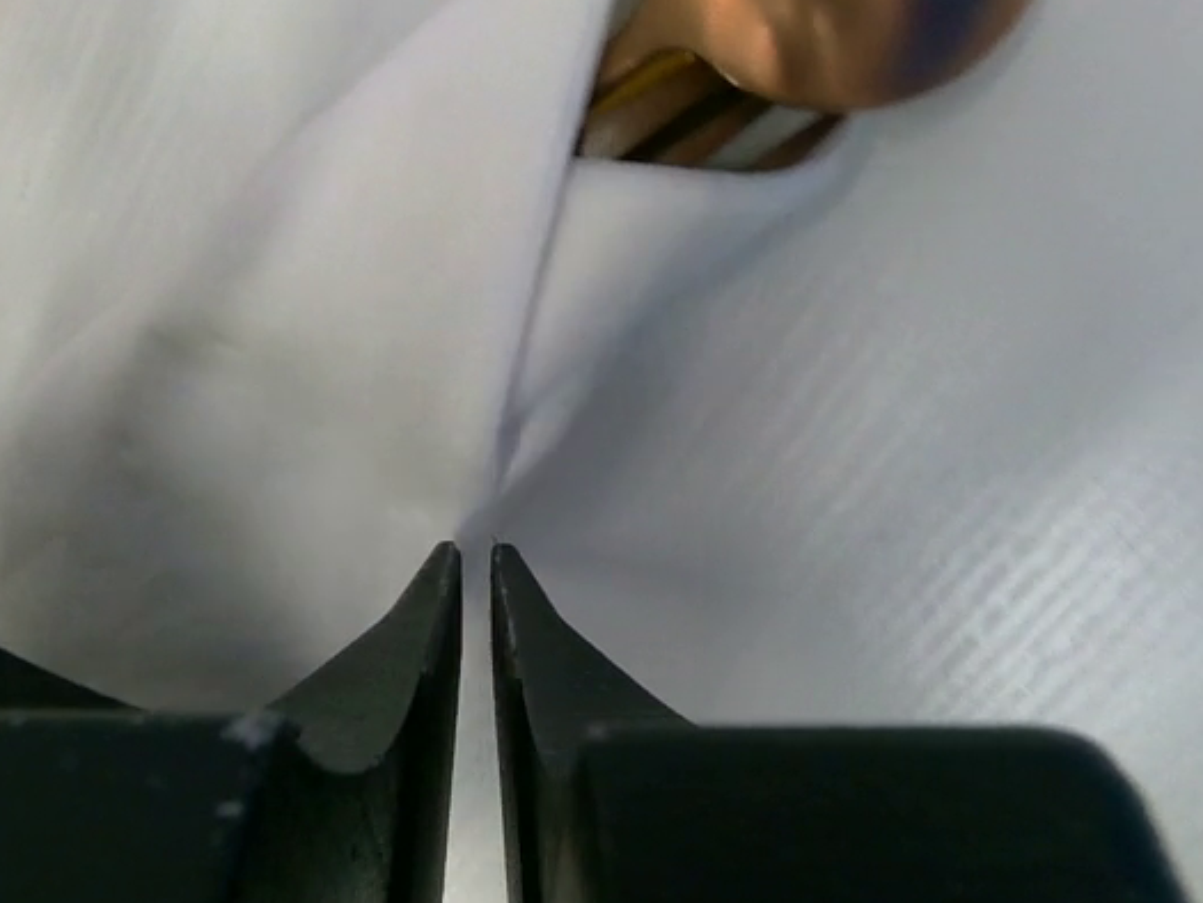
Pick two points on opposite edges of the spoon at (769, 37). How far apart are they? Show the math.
True size ≈ 5.1 cm
Opposite edges: (612, 37), (1002, 37)
Size in pixels = 1002 − 612 = 390 px
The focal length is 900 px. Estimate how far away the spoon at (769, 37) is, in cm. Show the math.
Depth = focal length × true size / size in pixels = 900 × 5.1 / 390 = 11.8 cm
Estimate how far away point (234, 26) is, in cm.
15.5
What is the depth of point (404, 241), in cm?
14.8
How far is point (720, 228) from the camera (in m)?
0.132
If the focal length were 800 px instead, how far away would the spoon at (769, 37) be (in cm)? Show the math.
Depth = focal length × true size / size in pixels = 800 × 5.1 / 390 = 10.5 cm
